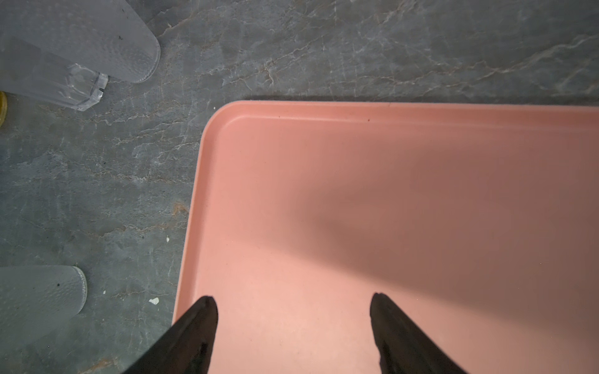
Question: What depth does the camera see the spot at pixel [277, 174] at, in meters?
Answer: Around 0.168 meters.

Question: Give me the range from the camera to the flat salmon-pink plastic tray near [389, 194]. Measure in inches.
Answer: I'd say 5.7 inches.

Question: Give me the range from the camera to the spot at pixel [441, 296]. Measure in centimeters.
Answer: It's about 13.1 centimeters away.

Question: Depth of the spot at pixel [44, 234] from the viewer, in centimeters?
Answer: Around 24.5 centimeters.

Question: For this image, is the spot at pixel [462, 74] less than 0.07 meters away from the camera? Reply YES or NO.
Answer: NO

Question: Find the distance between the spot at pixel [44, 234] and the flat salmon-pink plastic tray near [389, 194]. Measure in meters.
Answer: About 0.374 meters, straight-line.

